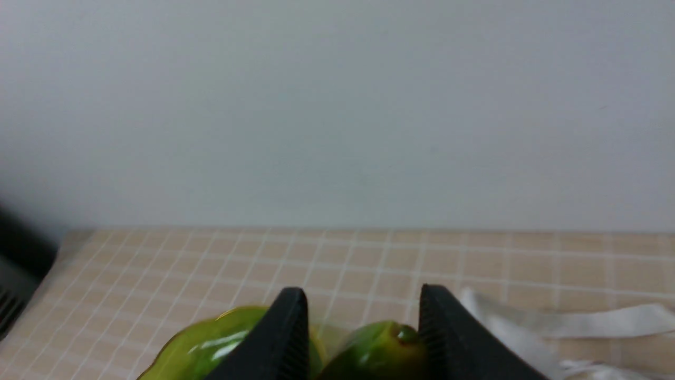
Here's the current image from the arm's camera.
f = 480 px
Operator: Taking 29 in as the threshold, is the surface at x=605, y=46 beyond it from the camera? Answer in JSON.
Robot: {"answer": false}
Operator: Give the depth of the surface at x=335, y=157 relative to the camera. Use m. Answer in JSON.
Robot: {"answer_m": 0.487}
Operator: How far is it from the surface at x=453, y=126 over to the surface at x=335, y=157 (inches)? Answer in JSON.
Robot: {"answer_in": 5.0}
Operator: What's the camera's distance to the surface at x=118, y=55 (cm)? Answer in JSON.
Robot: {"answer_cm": 44.9}
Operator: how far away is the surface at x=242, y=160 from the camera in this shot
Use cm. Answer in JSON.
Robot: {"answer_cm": 52.9}
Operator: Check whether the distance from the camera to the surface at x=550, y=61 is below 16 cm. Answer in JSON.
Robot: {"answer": false}
